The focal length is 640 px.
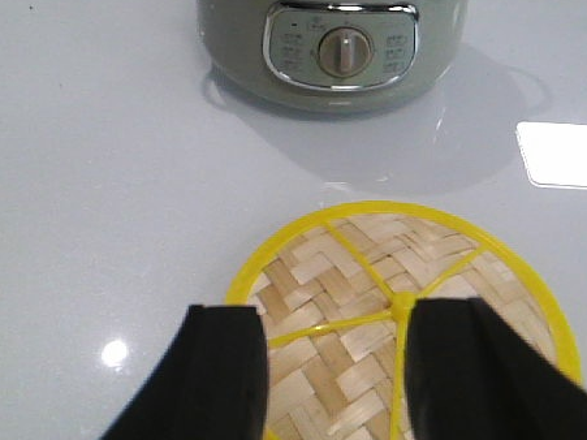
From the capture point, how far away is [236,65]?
530mm

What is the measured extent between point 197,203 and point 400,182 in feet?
0.52

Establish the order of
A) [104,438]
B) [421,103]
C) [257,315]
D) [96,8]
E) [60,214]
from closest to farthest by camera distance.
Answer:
[104,438] < [257,315] < [60,214] < [421,103] < [96,8]

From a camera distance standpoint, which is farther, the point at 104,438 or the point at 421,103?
the point at 421,103

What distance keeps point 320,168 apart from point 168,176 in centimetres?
12.0

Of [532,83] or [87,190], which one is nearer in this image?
[87,190]

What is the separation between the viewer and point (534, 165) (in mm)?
526

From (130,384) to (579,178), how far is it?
1.234 feet

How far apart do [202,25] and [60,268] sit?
9.41 inches

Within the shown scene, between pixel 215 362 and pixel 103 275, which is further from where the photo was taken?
pixel 103 275

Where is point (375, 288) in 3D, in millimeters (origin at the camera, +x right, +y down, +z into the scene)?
(50, 42, 393)

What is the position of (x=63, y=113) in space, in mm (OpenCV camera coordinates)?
(-194, -90, 549)

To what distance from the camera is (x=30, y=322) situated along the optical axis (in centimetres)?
41.5

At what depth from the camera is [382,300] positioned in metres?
0.39

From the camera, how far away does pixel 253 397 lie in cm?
9.2

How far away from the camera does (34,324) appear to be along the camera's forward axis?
415 mm

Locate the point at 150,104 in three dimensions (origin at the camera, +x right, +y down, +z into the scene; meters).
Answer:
(-0.125, -0.101, 0.562)

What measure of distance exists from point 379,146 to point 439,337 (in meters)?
0.44

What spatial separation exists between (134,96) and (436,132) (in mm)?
267

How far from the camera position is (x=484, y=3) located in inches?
27.53

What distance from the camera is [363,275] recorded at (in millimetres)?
402

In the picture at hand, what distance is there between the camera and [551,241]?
47.2 centimetres

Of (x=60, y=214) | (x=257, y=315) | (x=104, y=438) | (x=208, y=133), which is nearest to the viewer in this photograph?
(x=104, y=438)
